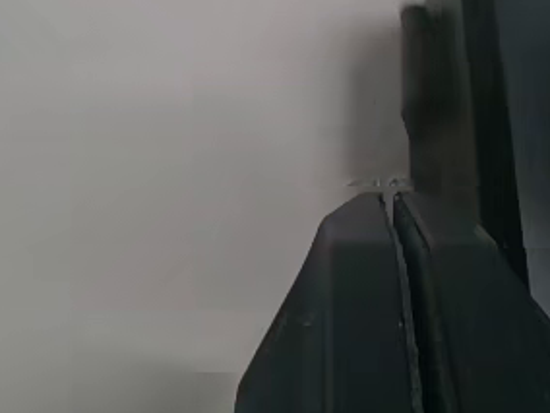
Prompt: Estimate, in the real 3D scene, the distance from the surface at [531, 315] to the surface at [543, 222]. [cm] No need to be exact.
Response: 5 cm

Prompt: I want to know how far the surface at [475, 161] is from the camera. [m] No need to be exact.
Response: 0.12 m

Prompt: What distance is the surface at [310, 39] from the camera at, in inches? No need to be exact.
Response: 6 in

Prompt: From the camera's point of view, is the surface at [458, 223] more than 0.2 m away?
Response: no

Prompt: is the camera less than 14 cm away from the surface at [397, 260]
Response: yes

